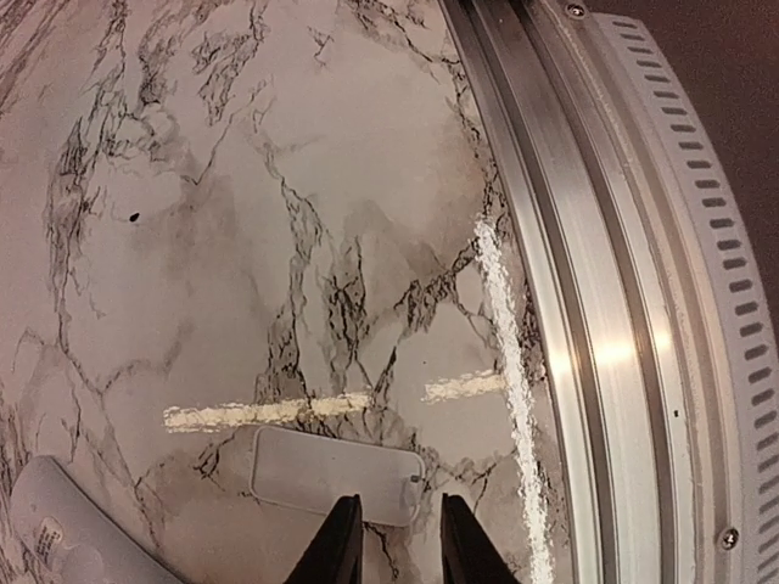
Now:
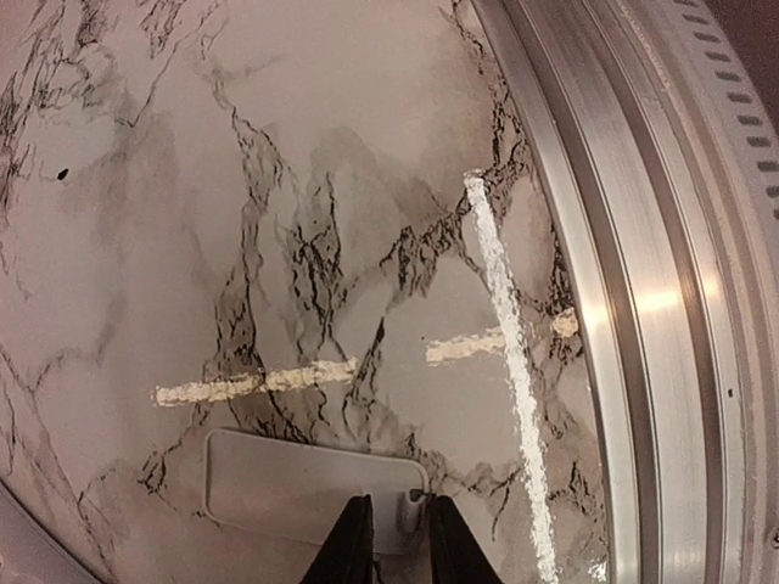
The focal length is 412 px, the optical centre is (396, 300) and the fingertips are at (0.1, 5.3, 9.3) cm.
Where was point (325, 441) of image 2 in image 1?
[348, 437]
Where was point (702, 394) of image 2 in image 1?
[651, 414]
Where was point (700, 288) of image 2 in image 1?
[649, 327]
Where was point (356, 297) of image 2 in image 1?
[375, 331]
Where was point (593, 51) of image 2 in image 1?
[569, 131]
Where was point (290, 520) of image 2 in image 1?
[318, 497]
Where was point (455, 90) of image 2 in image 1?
[456, 171]
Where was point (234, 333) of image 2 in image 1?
[282, 354]
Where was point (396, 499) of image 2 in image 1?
[400, 483]
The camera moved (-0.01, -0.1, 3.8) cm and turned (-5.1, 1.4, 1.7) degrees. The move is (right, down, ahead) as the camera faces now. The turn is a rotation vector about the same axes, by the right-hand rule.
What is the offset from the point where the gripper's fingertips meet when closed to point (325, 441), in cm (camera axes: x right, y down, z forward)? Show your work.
Match in image 1: (348, 437)
Lens distortion: small
With the camera's turn undone = (348, 437) rotated by (5.1, -1.4, -1.7) degrees = (343, 399)
Disparity in y = 399 - 441 = -42 px
Pixels from centre = 399 - 300 = 99 px
Depth = (focal length * move down - pixels from centre * move ahead) / disparity = (412 * (-0.1) - 99 * 3.8) / (-42) = (-41.2 - 376.2) / (-42) = -417.4 / (-42) = 9.9 cm
Right of the camera ~ -1.8 cm
Down from the camera ~ 3.6 cm
From the fingertips = (right, down, depth) - fingertips = (-1.8, 3.6, 9.9) - (0.1, 5.3, 9.3) = (-1.9, -1.7, 0.6) cm
Is that point where the fingertips would close? maybe
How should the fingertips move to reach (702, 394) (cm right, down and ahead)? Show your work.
Match in image 1: (651, 414)
Lens distortion: too large to triangulate
Depth by eye ~ 10.3 cm
Right of the camera ~ 9.7 cm
Down from the camera ~ 3.0 cm
From the fingertips = (right, down, depth) - fingertips = (9.7, 3.0, 10.3) - (0.1, 5.3, 9.3) = (9.6, -2.3, 1.0) cm
Is that point where the fingertips would close? no
